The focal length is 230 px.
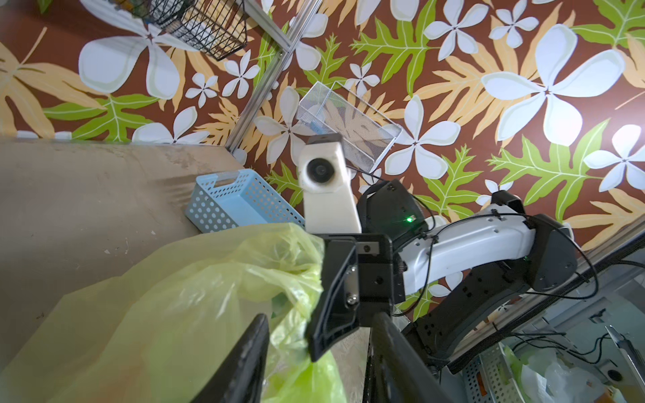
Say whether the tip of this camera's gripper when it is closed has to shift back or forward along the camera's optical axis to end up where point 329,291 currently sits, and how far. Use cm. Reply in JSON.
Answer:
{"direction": "forward", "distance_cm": 4.0}

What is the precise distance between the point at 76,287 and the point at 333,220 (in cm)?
33.4

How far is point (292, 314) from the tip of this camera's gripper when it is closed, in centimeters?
2.3

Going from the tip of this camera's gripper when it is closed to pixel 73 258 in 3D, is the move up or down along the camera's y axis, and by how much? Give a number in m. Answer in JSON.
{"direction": "down", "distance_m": 0.022}

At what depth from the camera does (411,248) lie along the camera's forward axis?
29.1 centimetres

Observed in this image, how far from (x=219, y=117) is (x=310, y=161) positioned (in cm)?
69.1

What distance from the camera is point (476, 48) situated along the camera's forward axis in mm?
596

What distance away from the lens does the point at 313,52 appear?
736 millimetres

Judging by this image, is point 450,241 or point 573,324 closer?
point 450,241

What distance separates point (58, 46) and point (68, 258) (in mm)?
311

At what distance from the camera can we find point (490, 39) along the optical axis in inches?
22.97

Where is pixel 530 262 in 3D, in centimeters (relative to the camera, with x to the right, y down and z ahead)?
(29.4, 8.3, 31.6)

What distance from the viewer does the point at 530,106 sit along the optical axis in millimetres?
580

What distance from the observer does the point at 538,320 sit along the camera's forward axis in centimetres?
63.1

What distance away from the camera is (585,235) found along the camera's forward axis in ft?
1.93

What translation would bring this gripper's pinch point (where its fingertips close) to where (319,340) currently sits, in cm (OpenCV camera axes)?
(-0.1, 1.9, 2.3)

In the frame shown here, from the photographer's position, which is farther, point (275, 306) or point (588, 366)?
point (588, 366)

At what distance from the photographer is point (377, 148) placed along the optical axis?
2.319ft

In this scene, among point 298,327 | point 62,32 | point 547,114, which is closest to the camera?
point 298,327

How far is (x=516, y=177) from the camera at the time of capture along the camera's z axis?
614 mm

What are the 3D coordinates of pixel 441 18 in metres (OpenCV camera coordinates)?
(0.327, -0.459, 0.611)

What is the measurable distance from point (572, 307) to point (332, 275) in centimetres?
88.6

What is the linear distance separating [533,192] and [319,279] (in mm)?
745

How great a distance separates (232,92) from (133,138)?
0.29 meters

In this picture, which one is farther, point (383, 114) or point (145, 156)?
point (383, 114)

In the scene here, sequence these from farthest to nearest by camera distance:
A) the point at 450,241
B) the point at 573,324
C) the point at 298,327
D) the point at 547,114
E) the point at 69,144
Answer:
the point at 573,324
the point at 547,114
the point at 69,144
the point at 450,241
the point at 298,327

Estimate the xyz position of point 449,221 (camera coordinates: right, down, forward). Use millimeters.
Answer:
(390, 64, 685)
